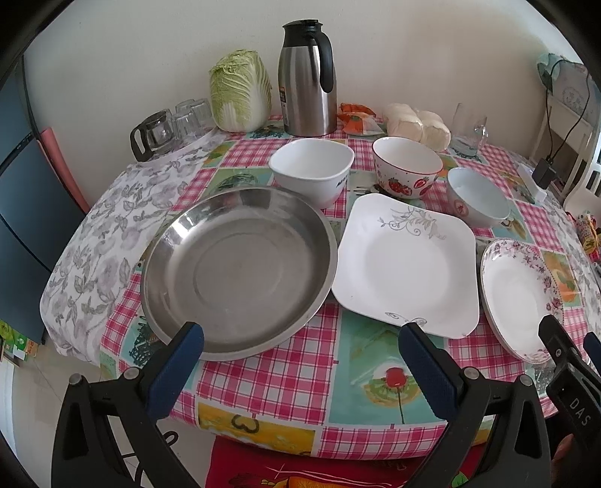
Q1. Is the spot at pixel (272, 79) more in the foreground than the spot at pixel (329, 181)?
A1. No

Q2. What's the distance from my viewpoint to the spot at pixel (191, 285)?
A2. 25.8 centimetres

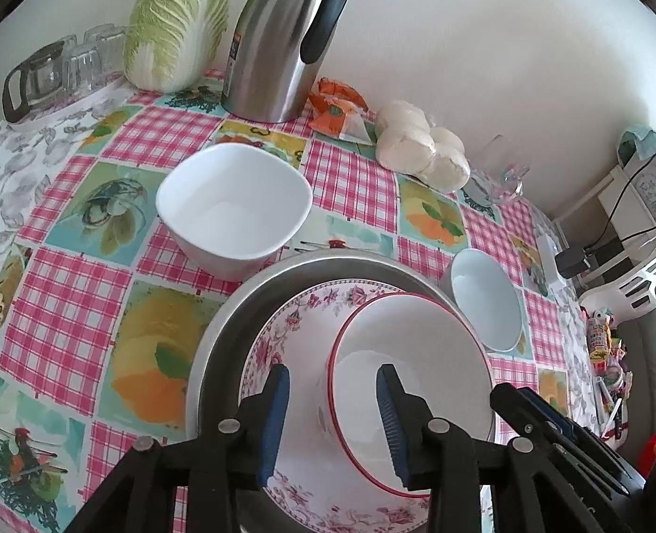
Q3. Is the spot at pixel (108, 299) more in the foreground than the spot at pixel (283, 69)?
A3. Yes

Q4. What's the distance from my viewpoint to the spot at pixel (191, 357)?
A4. 18.9 centimetres

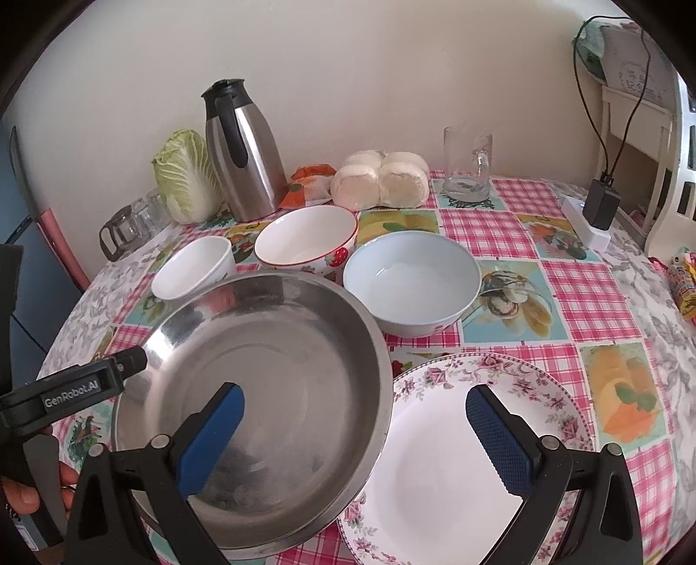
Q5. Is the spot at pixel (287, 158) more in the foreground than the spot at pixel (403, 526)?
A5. No

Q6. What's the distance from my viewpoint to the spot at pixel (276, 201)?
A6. 45.1 centimetres

